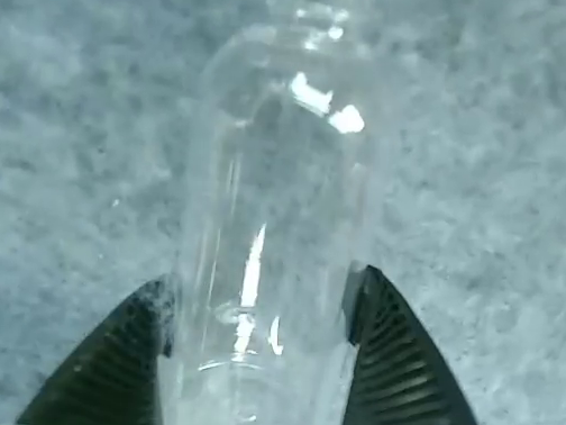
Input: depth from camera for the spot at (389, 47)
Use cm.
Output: 11.9 centimetres.
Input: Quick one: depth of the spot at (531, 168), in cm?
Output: 13.2 centimetres.
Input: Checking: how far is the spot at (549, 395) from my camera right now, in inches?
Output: 6.3 inches.
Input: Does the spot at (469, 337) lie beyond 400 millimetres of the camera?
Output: No.
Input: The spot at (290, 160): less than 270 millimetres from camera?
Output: Yes.
